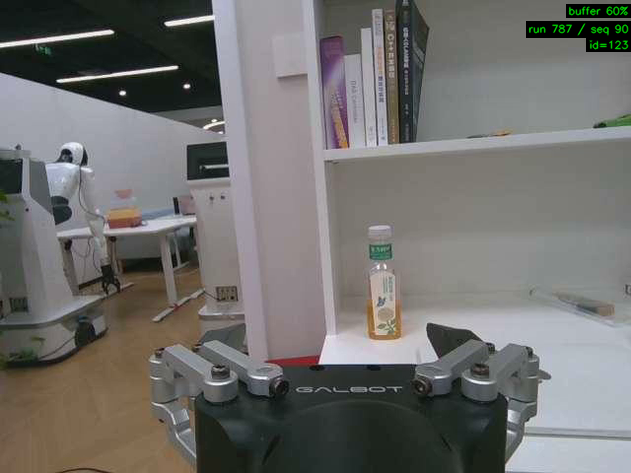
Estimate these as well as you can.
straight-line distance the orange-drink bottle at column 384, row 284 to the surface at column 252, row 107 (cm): 54
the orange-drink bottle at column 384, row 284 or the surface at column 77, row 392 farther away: surface at column 77, row 392
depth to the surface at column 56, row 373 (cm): 228
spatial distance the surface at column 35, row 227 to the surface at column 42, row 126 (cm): 180
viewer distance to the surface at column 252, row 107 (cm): 92
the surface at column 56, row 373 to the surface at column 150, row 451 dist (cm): 114
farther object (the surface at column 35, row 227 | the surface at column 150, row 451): surface at column 35, row 227
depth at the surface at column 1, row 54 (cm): 543
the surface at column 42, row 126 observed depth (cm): 354
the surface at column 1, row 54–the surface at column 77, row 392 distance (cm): 578
